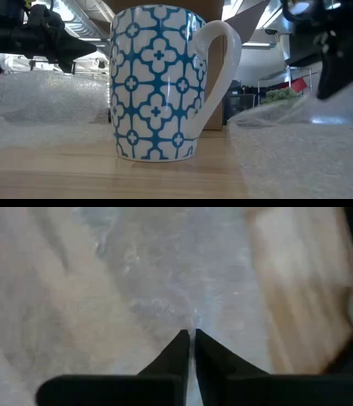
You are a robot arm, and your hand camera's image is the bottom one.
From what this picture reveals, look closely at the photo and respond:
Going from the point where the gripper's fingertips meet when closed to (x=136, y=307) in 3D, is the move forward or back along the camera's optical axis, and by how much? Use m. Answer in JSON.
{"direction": "forward", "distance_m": 0.060}

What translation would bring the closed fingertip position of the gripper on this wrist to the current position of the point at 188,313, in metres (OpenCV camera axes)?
(0.003, -0.012, 0.081)

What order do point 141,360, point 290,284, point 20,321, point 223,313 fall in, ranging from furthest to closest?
1. point 290,284
2. point 223,313
3. point 141,360
4. point 20,321

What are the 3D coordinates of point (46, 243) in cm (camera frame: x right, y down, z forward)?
(-10.4, -5.1, 14.2)

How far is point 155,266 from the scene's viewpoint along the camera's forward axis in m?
0.178

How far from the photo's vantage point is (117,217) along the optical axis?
0.540 ft

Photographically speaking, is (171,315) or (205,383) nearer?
(205,383)

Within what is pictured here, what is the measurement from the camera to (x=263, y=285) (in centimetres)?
23.8

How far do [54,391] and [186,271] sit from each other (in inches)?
6.71

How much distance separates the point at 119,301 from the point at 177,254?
7.7 cm

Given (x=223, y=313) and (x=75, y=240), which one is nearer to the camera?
(x=75, y=240)

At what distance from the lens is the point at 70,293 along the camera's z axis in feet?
0.482

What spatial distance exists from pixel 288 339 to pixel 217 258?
0.518ft

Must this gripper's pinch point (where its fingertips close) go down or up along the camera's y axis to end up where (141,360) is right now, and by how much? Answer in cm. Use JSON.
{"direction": "down", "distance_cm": 3.2}

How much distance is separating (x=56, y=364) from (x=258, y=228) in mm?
273

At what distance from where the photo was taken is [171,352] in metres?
0.072

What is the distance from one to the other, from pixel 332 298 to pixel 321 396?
1.191ft

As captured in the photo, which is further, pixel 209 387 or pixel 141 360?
pixel 141 360

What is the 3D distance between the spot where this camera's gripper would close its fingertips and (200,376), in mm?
28

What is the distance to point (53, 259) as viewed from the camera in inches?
5.63

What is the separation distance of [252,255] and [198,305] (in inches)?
4.18

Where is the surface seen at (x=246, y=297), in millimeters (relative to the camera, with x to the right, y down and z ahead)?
(87, -12, 224)

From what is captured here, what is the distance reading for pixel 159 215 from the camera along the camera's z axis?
0.596ft

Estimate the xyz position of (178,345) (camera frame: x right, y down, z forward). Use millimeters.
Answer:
(1, 17, 79)

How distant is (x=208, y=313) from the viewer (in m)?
0.201

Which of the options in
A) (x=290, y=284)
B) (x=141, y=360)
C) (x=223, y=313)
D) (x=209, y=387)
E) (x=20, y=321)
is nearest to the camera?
(x=209, y=387)

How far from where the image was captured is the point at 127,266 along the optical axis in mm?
167
